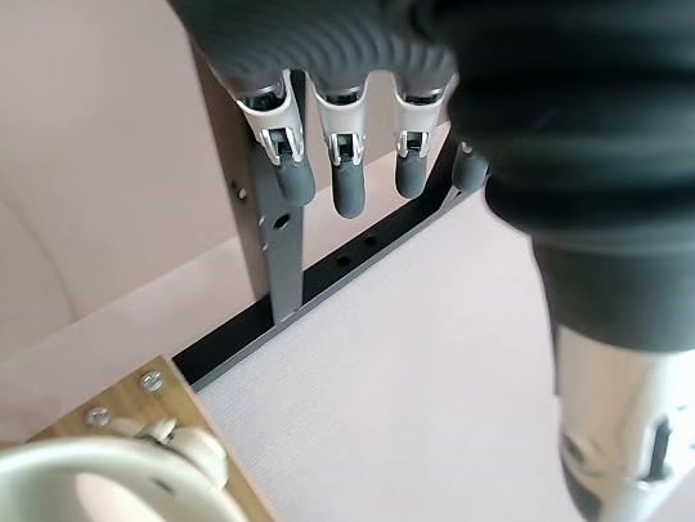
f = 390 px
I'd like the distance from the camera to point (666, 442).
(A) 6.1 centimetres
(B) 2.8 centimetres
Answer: (A) 6.1 centimetres
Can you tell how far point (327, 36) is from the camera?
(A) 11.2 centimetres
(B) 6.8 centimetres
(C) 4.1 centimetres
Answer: (B) 6.8 centimetres
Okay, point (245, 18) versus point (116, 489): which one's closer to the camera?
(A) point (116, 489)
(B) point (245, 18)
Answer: (B) point (245, 18)
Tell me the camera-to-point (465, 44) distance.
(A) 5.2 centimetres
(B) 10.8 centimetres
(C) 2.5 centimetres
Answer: (A) 5.2 centimetres
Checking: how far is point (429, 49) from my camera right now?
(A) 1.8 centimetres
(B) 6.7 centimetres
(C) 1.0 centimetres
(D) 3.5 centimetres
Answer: (B) 6.7 centimetres
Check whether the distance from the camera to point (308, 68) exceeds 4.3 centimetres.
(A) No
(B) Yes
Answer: (B) Yes
